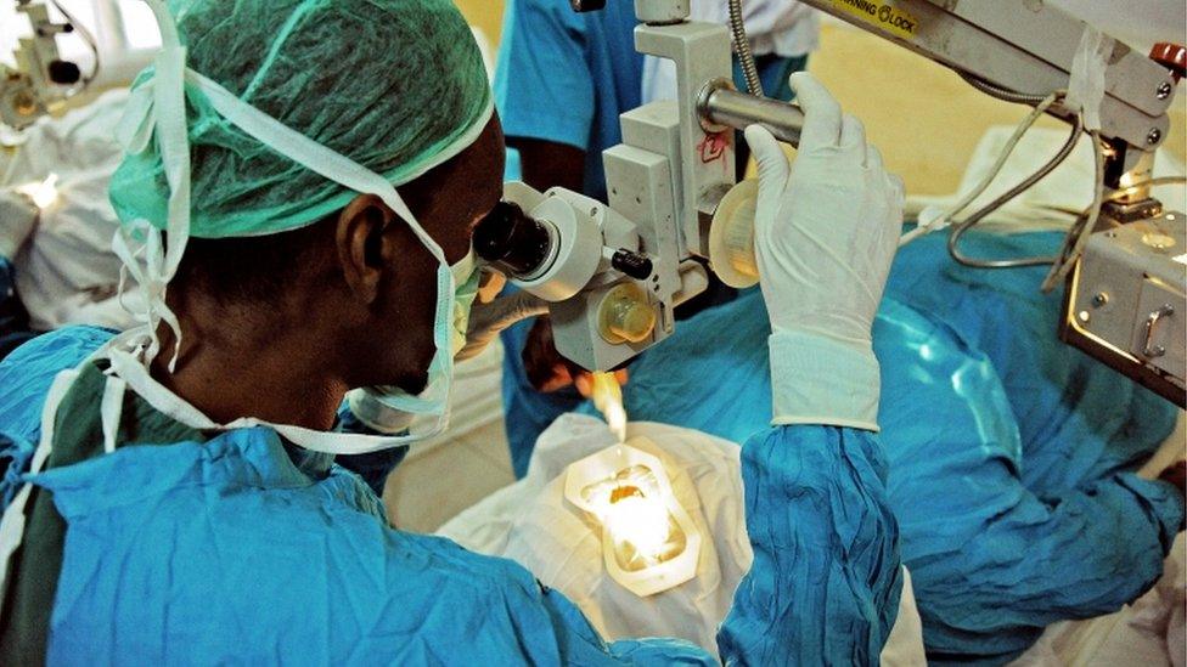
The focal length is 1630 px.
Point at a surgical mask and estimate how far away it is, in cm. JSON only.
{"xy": [442, 355], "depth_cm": 112.6}
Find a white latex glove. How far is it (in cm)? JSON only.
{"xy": [823, 263], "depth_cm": 113.7}
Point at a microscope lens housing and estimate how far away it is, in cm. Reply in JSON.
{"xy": [513, 241], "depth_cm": 115.3}
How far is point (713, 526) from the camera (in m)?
1.432
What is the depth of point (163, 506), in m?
1.006
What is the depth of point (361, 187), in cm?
102.0
